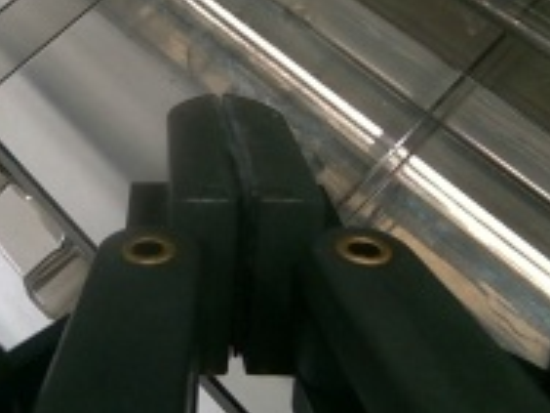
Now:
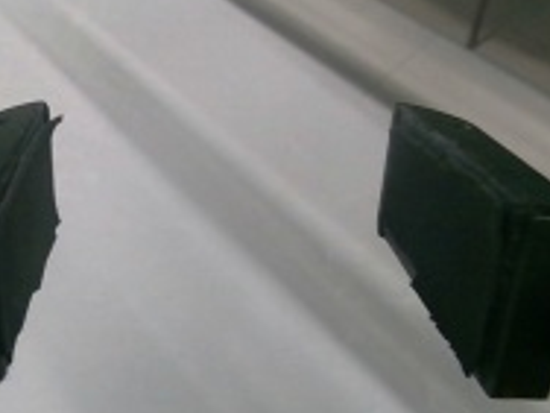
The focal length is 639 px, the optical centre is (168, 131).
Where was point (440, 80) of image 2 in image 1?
hidden
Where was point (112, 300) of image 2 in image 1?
out of view
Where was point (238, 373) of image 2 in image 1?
out of view
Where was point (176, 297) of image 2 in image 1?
out of view
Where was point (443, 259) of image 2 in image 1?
on the gripper
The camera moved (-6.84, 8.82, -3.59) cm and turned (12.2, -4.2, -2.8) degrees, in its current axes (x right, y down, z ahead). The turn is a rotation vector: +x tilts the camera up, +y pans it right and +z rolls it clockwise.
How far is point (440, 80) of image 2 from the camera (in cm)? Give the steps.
Match in image 1: hidden, so can't triangulate
Depth by eye ≈ 21.6 cm
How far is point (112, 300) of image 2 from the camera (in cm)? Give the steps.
Match in image 1: out of view, so can't triangulate
Depth by eye ≈ 17.9 cm
